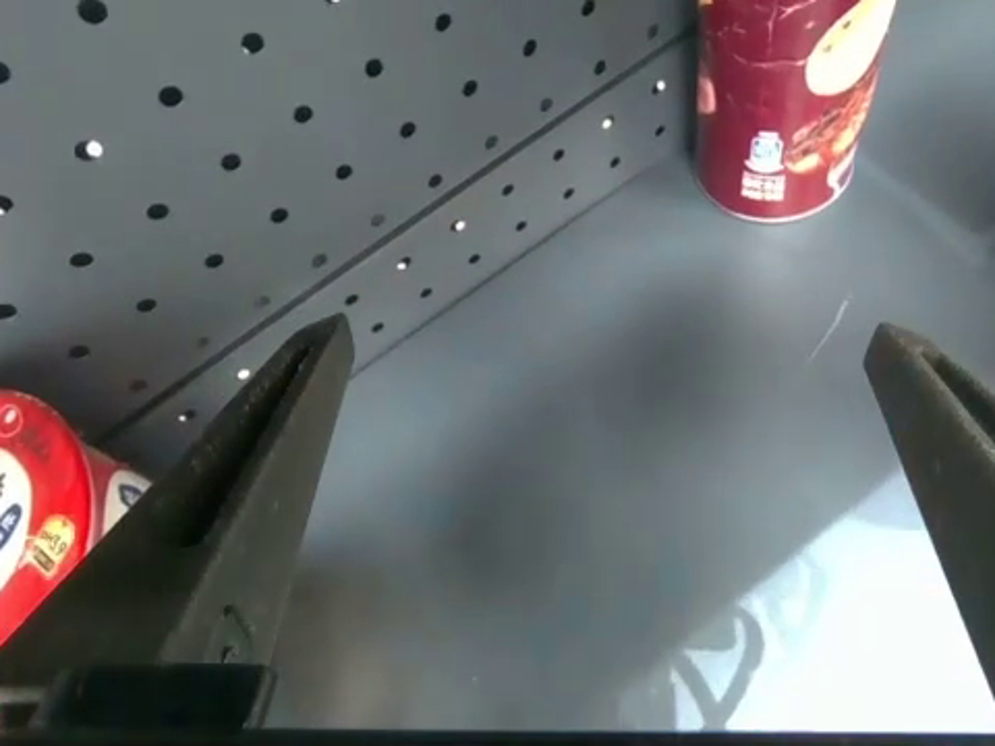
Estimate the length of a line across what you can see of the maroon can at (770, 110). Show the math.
Actual span ≈ 5.8 cm
Edge pixels: (699, 110), (867, 110)
Span in pixels = 867 − 699 = 168 px
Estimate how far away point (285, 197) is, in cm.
20.8
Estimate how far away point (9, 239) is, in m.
0.169
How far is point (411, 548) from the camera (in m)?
0.252
